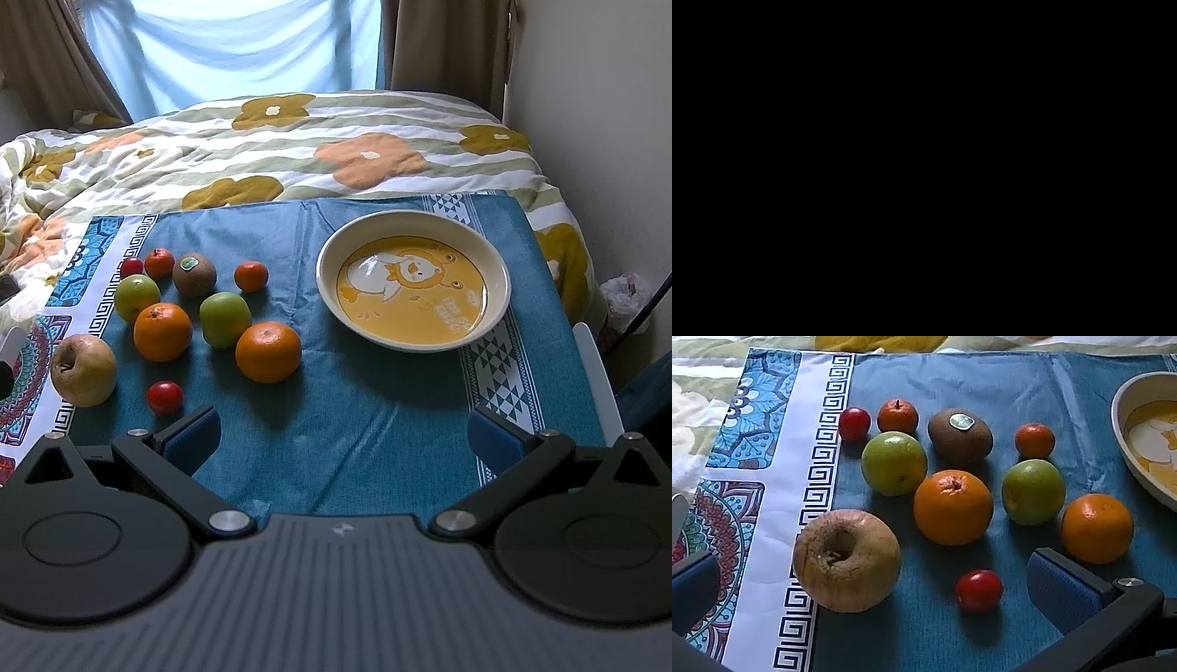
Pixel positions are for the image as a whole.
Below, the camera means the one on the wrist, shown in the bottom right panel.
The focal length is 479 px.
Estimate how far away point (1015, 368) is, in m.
0.528
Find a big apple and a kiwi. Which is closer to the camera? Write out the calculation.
Big apple: at (846, 559), depth ≈ 31.0 cm
Kiwi: at (960, 434), depth ≈ 41.1 cm
Compare the depths: 31.0 < 41.1
Closer: big apple
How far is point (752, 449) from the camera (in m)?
0.461
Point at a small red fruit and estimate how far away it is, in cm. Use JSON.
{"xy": [979, 590], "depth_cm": 31.8}
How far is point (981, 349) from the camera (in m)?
0.883
